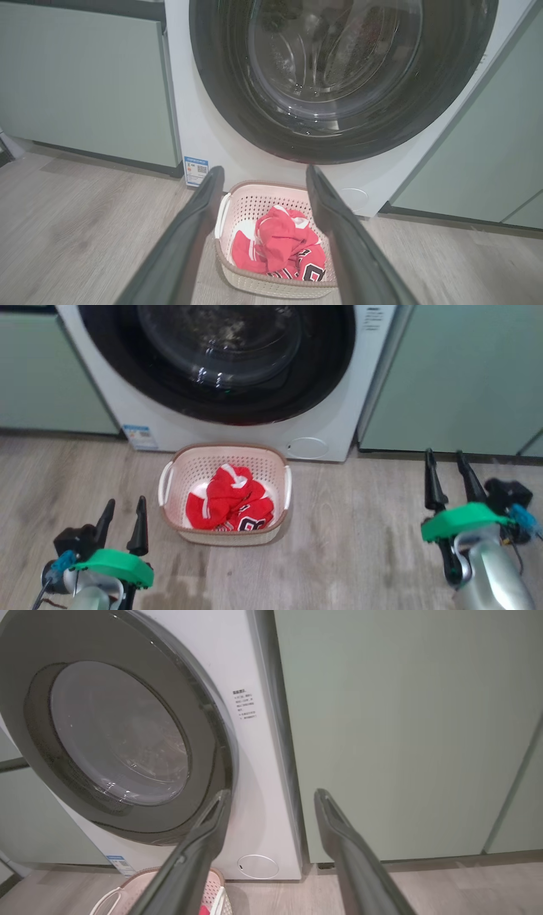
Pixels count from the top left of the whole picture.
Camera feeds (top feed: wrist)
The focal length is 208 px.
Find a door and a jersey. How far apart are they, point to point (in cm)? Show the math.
Door: at (335, 68), depth ≈ 42.6 cm
Jersey: at (280, 245), depth ≈ 43.3 cm
Gap in the image plane ≈ 38.7 cm
Depth gap = 43.3 - 42.6 = 0.7 cm
Total distance = sqrt(gap in the image plane^2 + depth gap^2) = sqrt(38.7^2 + 0.7^2) = 38.7 cm
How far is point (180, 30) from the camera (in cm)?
37.7
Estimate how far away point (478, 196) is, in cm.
59.7
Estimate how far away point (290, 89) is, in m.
0.464
